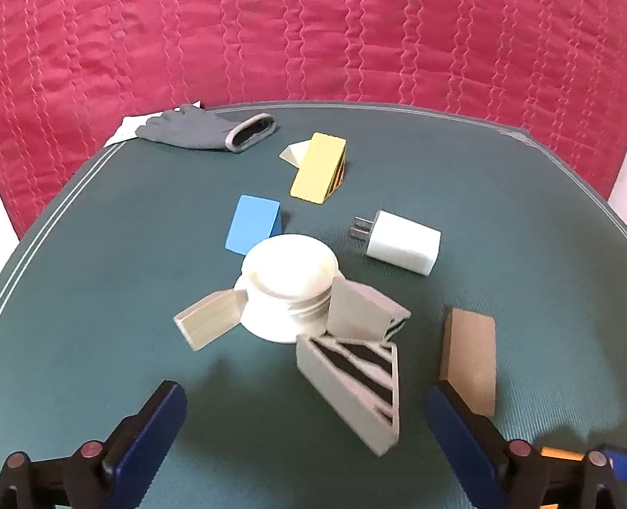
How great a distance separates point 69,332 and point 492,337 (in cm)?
25.0

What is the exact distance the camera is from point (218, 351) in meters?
0.148

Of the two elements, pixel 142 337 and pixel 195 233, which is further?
pixel 195 233

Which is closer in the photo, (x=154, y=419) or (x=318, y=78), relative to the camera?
(x=154, y=419)

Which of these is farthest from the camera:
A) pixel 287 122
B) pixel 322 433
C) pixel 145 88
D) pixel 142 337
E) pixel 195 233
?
pixel 145 88

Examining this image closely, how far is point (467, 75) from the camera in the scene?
473mm

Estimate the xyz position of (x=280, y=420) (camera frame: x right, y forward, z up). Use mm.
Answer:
(-14, 123, -72)

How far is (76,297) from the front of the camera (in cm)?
17.1

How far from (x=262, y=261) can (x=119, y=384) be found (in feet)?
0.336

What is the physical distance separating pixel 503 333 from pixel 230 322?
15.8 centimetres

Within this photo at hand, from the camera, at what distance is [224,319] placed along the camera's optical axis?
0.498ft

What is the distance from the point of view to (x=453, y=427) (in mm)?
81

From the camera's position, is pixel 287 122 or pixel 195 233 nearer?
pixel 195 233

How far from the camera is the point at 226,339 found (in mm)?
154

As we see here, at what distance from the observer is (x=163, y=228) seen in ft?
0.737

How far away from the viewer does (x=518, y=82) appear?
471 mm

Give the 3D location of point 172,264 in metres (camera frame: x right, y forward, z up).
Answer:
(-0.094, 0.195, -0.005)

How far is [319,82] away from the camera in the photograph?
47.7 centimetres

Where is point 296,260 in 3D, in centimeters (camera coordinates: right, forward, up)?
(-0.9, 16.5, -0.3)

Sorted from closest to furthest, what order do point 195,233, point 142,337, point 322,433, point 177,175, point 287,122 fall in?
point 322,433 < point 142,337 < point 195,233 < point 177,175 < point 287,122

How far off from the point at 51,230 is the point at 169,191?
13.4 cm

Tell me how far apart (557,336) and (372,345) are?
14.4cm

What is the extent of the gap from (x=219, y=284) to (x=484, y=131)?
50.4 cm
